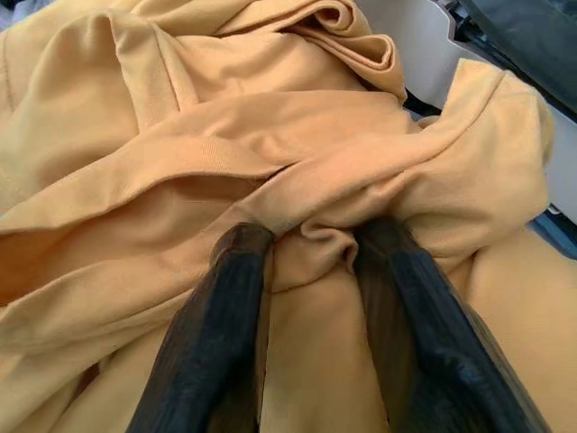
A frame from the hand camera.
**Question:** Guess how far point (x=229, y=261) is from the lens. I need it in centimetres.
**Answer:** Approx. 7.4 centimetres

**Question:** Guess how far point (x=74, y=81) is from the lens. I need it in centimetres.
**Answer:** Approx. 10.5 centimetres

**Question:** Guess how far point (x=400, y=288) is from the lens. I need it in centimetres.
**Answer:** Approx. 6.6 centimetres

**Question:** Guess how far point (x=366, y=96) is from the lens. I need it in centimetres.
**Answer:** Approx. 12.7 centimetres

